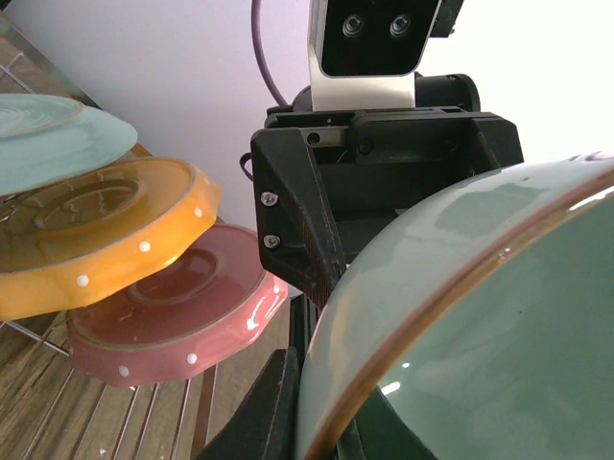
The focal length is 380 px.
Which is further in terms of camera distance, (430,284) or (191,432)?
(191,432)

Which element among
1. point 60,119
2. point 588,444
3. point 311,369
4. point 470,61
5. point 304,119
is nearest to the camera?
point 311,369

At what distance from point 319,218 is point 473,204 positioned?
59 millimetres

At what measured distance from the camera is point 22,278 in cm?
22.0

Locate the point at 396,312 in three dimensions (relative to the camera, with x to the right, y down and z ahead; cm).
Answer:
(1.5, 1.3, 6.4)

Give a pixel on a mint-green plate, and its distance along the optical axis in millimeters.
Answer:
[48, 144], 222 millimeters

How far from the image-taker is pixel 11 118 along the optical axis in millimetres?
241

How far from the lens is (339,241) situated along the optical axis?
0.120 metres

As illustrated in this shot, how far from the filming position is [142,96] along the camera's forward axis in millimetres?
641

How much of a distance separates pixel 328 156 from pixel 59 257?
181mm

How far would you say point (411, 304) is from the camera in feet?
0.203

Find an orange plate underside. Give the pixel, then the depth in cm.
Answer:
(97, 241), 24.2 cm

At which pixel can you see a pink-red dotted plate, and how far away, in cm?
(174,317), 28.2 cm

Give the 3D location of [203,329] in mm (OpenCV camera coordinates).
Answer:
(-76, 68, 265)

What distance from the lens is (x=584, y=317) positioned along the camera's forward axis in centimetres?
11.7

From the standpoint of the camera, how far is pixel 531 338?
12.6 cm

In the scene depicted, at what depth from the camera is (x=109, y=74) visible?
624mm

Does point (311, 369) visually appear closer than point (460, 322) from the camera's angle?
Yes

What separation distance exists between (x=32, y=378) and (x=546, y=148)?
0.823 meters

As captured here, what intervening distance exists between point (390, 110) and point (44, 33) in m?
0.680
